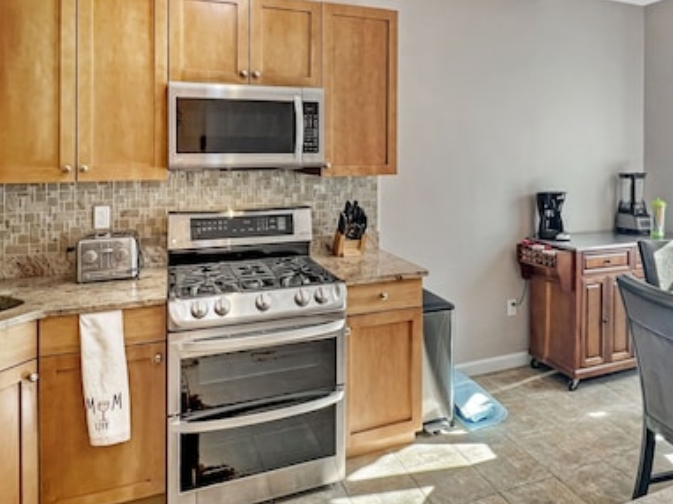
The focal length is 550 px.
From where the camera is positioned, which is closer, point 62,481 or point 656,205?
point 62,481

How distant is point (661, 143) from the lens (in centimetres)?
413

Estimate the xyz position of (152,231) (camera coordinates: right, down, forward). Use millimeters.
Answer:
(-950, -114, 2903)

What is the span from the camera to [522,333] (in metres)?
3.98

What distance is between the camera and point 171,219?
2.86 m

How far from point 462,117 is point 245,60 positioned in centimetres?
162

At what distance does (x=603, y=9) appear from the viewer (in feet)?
13.2

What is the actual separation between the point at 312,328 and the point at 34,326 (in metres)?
1.09

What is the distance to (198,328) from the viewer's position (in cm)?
231

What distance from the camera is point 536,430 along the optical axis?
307 cm

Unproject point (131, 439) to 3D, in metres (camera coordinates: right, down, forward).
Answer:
(-0.83, 0.75, 2.34)

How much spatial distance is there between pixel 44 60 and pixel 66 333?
1175mm

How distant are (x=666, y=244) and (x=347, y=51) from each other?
2.08 meters

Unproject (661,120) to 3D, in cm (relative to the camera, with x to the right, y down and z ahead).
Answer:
(254, -103, 411)

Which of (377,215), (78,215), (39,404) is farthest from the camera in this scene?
(377,215)

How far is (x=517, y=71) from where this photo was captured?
3777mm

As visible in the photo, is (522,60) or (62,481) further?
(522,60)

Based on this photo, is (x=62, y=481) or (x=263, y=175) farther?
(x=263, y=175)

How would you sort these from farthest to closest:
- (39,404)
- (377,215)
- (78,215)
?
(377,215), (78,215), (39,404)

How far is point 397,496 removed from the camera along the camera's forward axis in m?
2.55

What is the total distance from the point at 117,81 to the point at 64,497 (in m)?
1.75

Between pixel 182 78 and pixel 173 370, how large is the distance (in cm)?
134

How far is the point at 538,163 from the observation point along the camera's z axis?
3.92m
